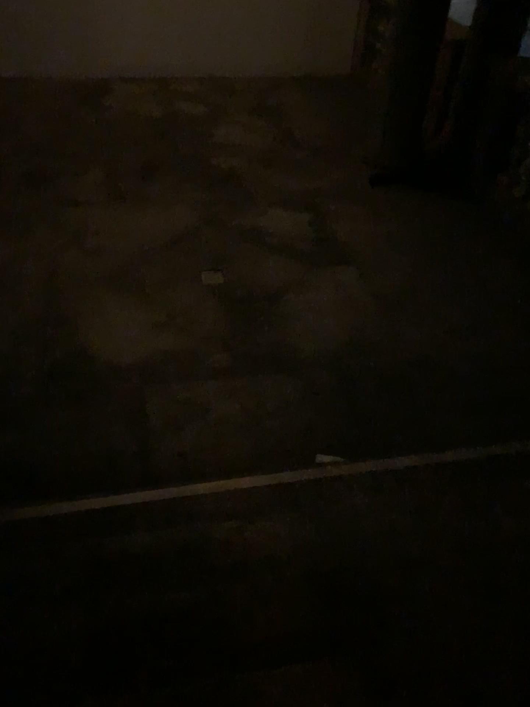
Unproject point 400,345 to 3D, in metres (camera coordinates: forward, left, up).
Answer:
(3.40, -0.80, 0.00)

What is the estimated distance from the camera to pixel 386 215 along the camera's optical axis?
463 cm

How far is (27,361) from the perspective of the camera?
3.12 metres

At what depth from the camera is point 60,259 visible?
153 inches

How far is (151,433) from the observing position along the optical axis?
2.77 meters

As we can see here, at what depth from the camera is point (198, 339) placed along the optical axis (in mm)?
3332

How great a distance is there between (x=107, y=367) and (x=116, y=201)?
6.36 ft

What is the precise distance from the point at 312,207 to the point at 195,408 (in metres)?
2.37

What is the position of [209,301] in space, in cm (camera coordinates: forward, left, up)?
(362, 34, 28)

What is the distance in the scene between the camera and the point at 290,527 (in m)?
2.10

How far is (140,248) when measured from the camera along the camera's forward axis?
4.05 metres

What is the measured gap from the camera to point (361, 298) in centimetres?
374

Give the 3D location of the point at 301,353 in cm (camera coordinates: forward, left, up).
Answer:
(329, -21, -4)

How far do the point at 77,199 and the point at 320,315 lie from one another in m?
2.26

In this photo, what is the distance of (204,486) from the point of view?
2.44 metres
